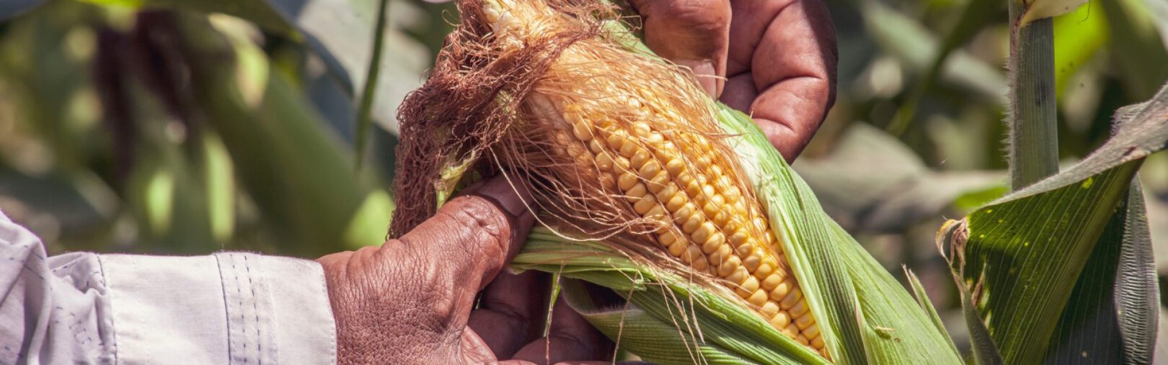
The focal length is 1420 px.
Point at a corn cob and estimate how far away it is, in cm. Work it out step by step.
Pixel: (695, 210)
Edge pixels: (569, 104), (826, 354)
Size in pixels = √((826 - 569)² + (354 - 104)²) = 359 px
Real size ≈ 12.5 cm
Depth = focal length · real size / size in pixels = 1420 · 12.5 / 359 = 49.4 cm
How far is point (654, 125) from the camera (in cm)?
49.9
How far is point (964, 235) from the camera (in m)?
0.481
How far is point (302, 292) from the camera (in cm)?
45.0
